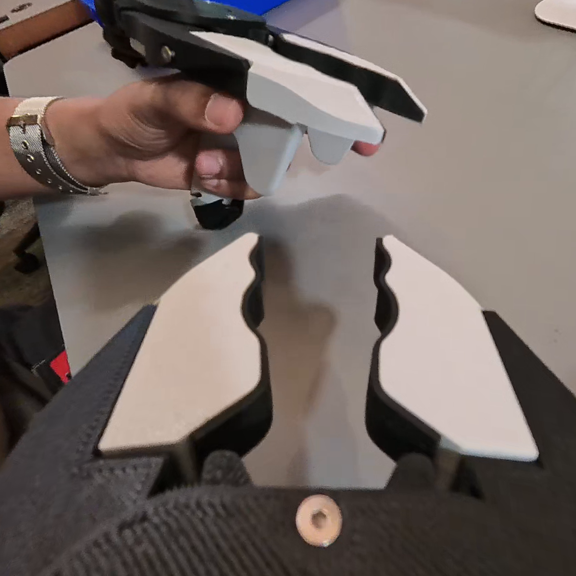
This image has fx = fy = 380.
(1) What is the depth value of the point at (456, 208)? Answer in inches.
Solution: 9.0 in
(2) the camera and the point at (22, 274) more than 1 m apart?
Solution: Yes
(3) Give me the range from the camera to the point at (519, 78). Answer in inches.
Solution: 10.9 in
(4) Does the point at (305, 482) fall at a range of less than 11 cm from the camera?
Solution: No
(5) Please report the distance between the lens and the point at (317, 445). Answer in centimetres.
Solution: 18.1 cm
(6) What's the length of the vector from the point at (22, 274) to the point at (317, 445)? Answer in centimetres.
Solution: 157.9 cm
